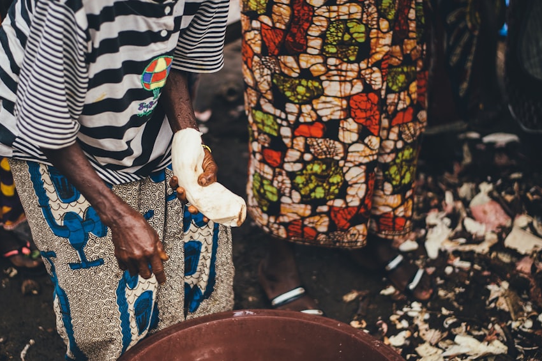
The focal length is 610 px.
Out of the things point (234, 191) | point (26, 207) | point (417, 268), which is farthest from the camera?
point (234, 191)

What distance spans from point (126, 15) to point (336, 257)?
77.5 inches

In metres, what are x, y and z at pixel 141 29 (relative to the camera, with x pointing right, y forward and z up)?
(-0.31, 1.46, 0.37)

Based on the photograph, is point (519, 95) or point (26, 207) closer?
point (26, 207)

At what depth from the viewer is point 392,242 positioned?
121 inches

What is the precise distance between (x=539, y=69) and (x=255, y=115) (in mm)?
2111

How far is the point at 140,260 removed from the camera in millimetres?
1484

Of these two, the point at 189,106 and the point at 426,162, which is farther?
the point at 426,162

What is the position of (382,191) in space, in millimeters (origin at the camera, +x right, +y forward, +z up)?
(480, 2634, -47)

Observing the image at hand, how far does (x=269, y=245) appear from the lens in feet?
9.14

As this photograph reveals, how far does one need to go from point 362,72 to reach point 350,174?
0.42 metres

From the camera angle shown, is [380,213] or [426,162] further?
[426,162]

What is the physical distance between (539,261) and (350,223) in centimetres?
112

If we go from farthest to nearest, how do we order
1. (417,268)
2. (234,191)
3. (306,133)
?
(234,191)
(417,268)
(306,133)

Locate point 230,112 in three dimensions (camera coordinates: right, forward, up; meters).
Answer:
(-0.29, 4.40, 0.49)

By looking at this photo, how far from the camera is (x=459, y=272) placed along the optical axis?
2998mm

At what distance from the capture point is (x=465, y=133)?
4.08m

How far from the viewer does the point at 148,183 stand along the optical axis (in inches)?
70.6

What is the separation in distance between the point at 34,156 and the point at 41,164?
45 millimetres

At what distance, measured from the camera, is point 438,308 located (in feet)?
9.13

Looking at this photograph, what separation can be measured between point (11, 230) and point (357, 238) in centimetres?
166

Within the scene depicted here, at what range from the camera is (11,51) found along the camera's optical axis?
4.92 ft

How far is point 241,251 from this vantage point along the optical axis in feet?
10.3
